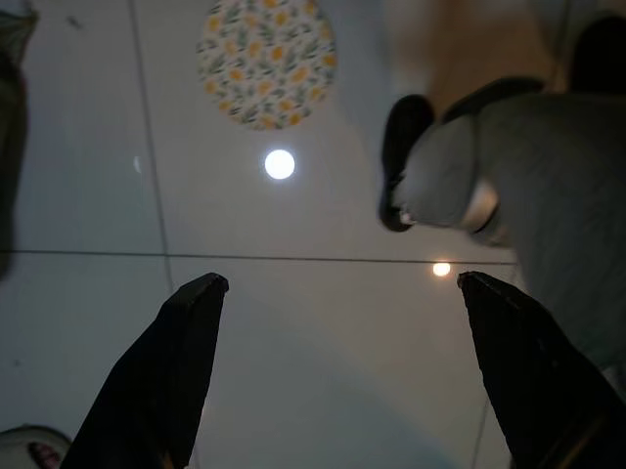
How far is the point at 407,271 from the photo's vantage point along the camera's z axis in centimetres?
66.9

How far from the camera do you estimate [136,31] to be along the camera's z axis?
567 millimetres

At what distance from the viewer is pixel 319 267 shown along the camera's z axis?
67.2 centimetres

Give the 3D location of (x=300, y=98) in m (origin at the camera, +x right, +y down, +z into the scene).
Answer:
(-0.024, -0.195, 0.584)

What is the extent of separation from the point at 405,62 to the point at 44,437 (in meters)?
1.001

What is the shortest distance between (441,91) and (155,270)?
0.547 metres

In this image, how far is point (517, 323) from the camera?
8.2 centimetres

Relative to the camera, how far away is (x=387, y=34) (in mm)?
551

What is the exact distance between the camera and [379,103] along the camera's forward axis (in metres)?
0.582

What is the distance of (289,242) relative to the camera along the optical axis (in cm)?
66.1

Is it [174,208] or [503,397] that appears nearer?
[503,397]

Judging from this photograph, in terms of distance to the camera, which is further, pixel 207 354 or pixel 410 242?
pixel 410 242

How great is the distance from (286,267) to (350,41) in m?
0.361

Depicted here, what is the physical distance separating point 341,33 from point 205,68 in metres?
0.201

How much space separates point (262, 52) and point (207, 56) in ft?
0.262

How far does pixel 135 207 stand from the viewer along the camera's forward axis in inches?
25.87

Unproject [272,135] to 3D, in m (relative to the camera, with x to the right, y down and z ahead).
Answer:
(-0.067, -0.146, 0.604)

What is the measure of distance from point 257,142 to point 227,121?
54 millimetres

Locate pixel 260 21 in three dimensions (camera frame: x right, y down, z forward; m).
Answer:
(-0.078, -0.293, 0.552)

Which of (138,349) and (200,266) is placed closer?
(138,349)

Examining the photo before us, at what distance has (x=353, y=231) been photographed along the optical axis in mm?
649
